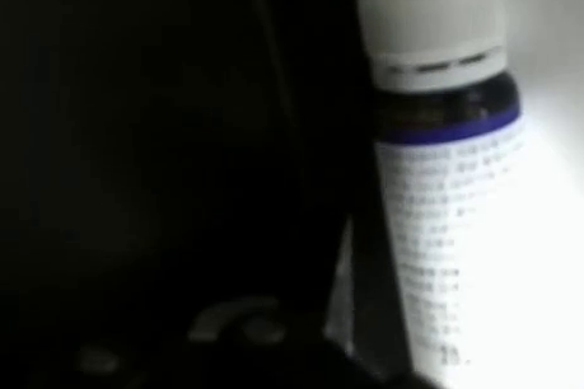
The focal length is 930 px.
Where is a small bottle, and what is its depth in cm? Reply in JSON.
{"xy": [429, 18], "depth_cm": 14.6}
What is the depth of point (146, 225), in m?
0.16
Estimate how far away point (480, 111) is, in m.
0.15
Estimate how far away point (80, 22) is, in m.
0.15
